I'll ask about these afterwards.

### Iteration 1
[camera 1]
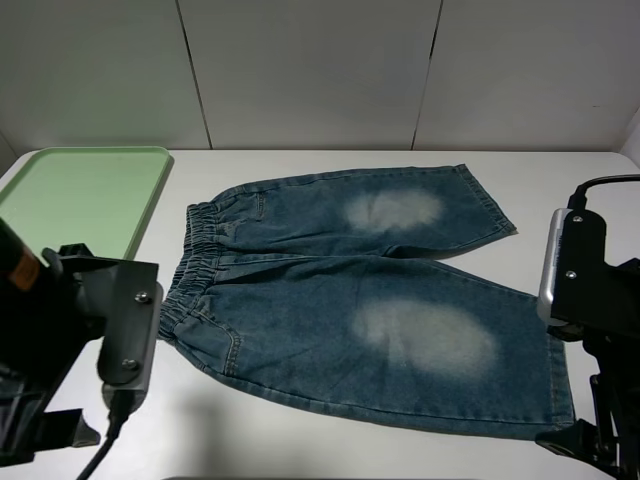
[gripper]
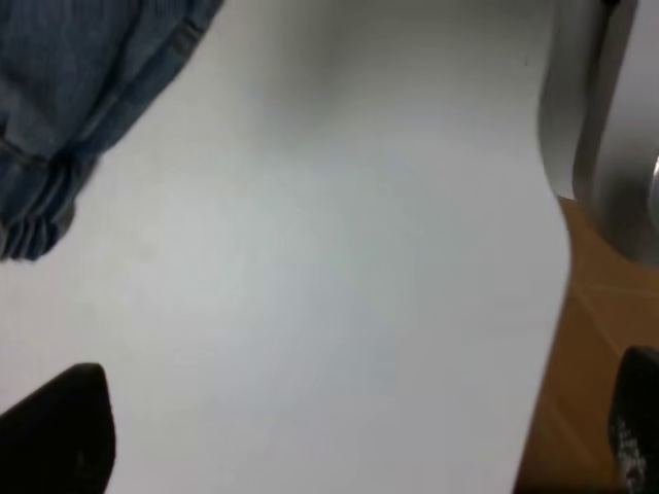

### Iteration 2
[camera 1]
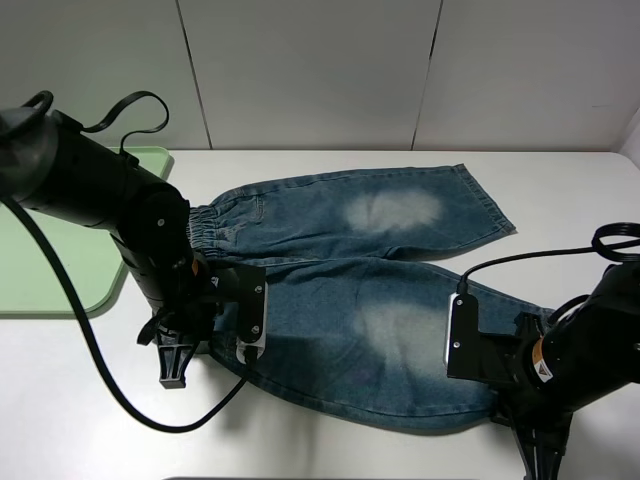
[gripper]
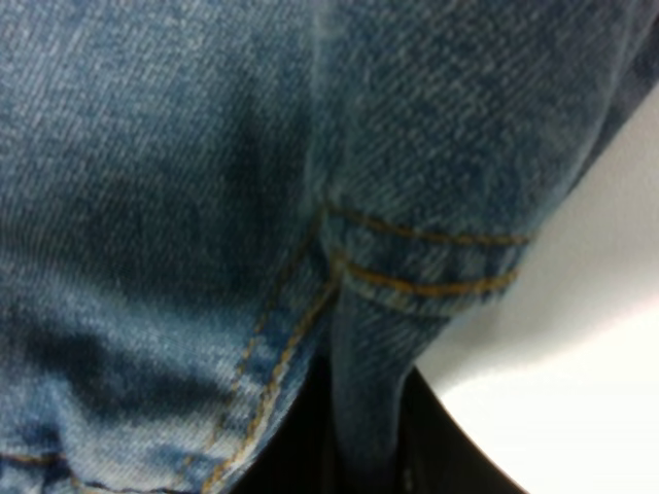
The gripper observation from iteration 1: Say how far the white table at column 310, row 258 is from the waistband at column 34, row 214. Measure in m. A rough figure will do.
0.10
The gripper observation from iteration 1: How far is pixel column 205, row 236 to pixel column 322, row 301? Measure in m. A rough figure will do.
0.05
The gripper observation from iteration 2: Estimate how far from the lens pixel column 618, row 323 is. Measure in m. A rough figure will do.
0.12
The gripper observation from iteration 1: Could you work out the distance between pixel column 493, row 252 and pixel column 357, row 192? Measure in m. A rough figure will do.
0.05
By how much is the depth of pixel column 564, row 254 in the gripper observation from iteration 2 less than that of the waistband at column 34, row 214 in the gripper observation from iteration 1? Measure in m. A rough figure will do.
0.10
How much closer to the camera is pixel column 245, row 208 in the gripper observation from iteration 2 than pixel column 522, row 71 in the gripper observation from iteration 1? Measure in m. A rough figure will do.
0.10
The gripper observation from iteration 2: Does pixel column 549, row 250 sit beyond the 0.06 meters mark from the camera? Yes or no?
yes
